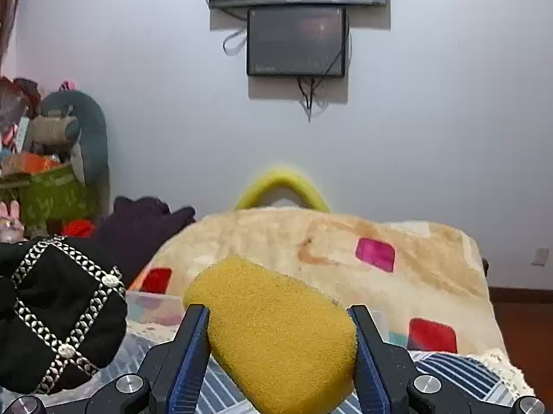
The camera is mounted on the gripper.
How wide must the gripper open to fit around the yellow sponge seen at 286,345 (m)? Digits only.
0.039
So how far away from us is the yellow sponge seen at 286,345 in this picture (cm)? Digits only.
10.4
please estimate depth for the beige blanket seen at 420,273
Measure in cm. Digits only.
69.8
